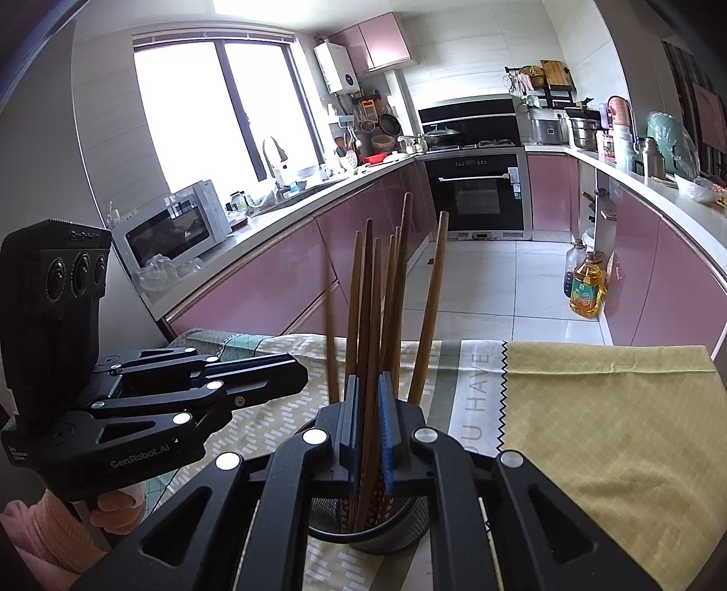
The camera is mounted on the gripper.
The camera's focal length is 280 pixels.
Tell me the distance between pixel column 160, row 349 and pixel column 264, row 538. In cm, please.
15.8cm
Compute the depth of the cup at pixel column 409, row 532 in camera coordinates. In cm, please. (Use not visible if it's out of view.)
14.2cm
